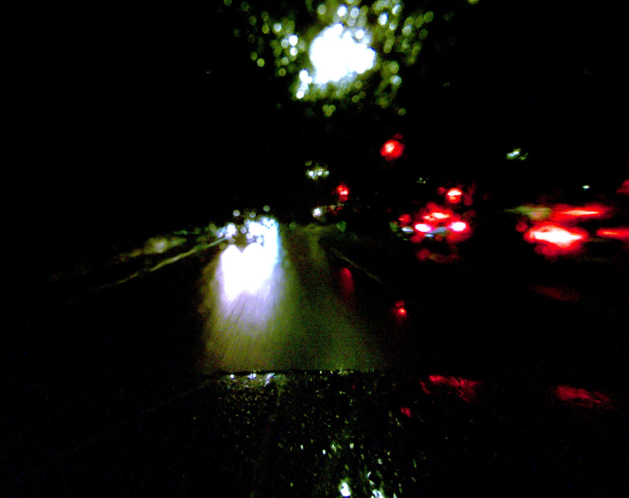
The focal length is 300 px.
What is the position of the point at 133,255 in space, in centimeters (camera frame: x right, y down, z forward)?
(-655, 25, 997)

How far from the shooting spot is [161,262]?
1065 cm

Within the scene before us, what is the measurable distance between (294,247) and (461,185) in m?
15.8

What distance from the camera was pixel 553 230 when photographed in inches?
271

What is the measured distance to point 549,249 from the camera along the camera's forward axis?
6.69 metres

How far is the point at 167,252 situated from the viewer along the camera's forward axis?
13.0 m

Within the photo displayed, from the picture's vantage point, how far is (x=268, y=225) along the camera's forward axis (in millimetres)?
34422

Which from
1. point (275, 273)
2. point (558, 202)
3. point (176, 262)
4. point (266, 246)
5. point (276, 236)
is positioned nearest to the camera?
point (275, 273)

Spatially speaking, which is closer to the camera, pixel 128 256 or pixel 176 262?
pixel 128 256

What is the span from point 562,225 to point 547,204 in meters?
68.8

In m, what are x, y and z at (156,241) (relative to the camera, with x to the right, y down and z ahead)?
(-7.05, -0.30, 12.28)

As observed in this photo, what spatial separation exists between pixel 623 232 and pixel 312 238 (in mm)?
15235

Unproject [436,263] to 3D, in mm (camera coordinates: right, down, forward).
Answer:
(3632, 431, 9628)

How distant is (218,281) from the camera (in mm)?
7893

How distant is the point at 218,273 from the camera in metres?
9.01

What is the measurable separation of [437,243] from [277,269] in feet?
22.3

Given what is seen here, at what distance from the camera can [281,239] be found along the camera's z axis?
20773 millimetres

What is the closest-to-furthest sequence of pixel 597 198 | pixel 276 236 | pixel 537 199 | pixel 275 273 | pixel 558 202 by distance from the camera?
pixel 275 273 → pixel 276 236 → pixel 597 198 → pixel 558 202 → pixel 537 199

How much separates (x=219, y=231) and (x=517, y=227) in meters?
22.1

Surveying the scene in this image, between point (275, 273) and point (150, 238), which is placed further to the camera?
point (150, 238)

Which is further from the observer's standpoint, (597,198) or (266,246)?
(597,198)

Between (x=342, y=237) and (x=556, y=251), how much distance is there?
40.4ft

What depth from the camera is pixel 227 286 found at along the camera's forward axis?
24.0 ft
